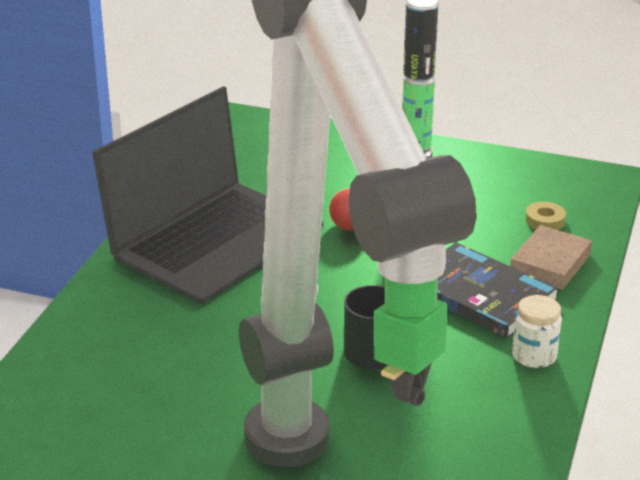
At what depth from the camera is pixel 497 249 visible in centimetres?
233.7

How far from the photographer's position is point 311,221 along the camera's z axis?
1.66 meters

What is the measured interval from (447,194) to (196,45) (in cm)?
372.7

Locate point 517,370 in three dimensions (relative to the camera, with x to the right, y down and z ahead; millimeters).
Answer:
(301, 199, 2055)

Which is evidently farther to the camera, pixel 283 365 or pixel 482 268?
pixel 482 268

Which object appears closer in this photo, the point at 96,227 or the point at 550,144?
the point at 96,227

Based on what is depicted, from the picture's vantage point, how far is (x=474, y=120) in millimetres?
4488

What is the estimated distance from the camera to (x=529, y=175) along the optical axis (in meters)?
2.55

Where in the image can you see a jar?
[537,331]

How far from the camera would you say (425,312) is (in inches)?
55.83

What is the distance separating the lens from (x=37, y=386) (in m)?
2.02

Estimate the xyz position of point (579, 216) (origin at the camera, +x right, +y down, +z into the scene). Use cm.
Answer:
(46.7, -4.2, 242.9)

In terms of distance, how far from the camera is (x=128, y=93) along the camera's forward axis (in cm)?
464.4

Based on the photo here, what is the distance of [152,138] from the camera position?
2300 millimetres

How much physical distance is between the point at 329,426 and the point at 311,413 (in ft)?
0.12

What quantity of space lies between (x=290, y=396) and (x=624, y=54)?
341.9 cm

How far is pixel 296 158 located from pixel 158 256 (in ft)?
2.49

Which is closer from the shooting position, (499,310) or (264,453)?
(264,453)
